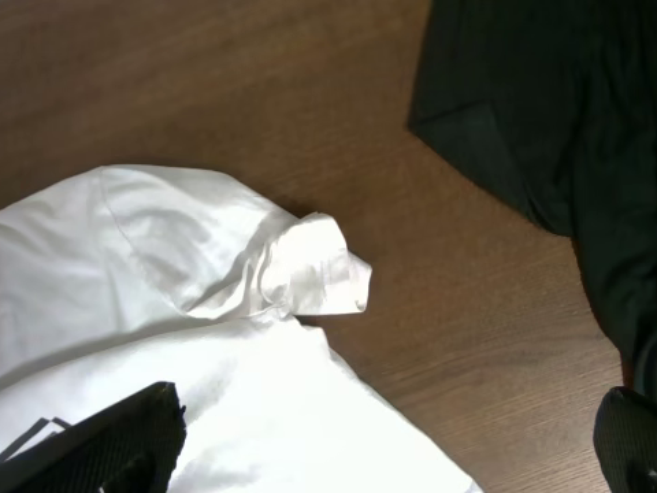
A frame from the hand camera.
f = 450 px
To center on the T-shirt at (x=141, y=275), the arm must translate left.
The sideways correction needed to align the end effector with the dark garment at (x=631, y=111) is 17.6 centimeters right.
Along the gripper's pointing direction, the T-shirt at (x=141, y=275) lies ahead of the fingertips by 21.9 centimeters.
